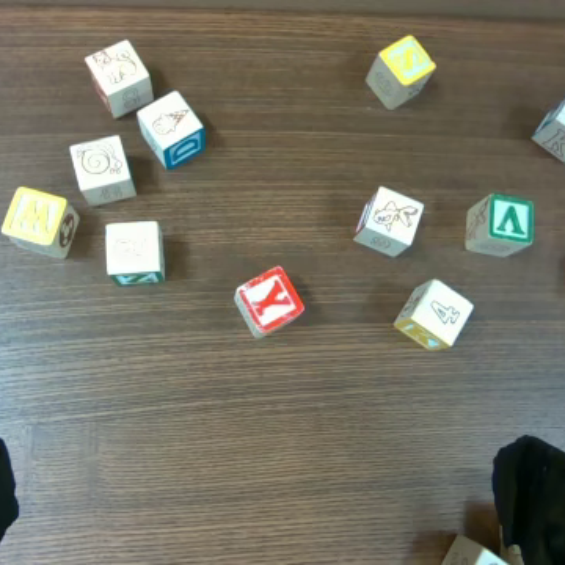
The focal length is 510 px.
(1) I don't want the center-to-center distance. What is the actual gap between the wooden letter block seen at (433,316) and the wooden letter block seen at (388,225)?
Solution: 0.9 inches
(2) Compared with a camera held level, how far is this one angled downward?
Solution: 75 deg
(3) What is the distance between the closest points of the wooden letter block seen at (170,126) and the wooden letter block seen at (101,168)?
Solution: 0.6 inches
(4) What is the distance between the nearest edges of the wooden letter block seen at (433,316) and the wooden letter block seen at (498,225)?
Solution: 1.7 inches
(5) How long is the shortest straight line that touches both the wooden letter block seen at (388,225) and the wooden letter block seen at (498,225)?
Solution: 1.6 inches
